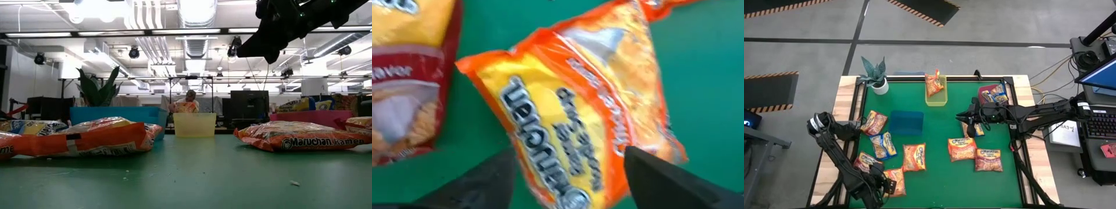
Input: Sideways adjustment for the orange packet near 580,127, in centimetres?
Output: 0.7 centimeters to the right.
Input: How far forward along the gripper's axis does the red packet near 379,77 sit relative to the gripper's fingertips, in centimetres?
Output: 1.9 centimeters.
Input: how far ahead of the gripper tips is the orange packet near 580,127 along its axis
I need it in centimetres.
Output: 2.5 centimeters.
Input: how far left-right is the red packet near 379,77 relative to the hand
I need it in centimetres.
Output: 9.6 centimeters to the left.
